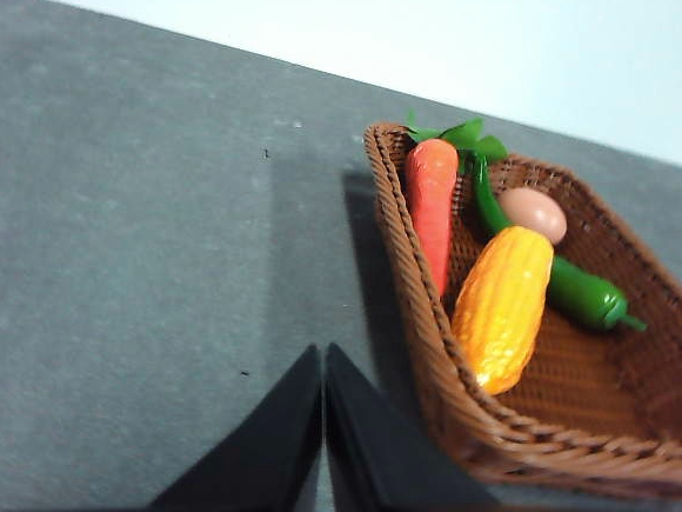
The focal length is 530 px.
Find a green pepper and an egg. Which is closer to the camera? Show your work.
Green pepper: at (580, 291), depth ≈ 34.9 cm
Egg: at (533, 214), depth ≈ 41.6 cm
Compare the depths: 34.9 < 41.6
Closer: green pepper
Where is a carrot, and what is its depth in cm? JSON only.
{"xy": [433, 200], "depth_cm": 37.0}
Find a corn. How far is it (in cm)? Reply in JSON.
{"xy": [505, 305], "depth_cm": 28.4}
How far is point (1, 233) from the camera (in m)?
0.30
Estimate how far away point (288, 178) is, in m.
0.45
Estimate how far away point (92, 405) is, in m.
0.23
